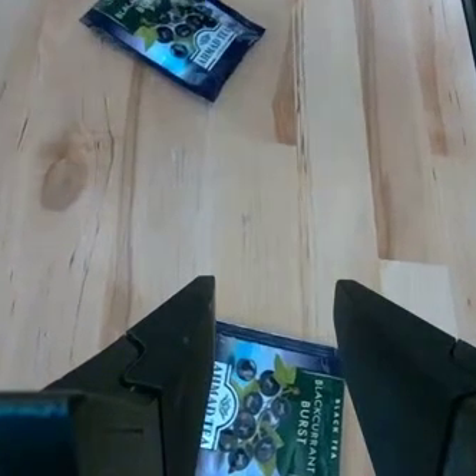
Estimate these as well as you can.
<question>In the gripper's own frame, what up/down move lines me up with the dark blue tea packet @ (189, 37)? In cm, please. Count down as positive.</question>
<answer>-6.3</answer>
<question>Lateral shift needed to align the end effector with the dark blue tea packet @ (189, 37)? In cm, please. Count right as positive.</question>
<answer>-3.8</answer>
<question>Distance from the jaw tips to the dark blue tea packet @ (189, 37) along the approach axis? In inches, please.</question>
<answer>6.2</answer>
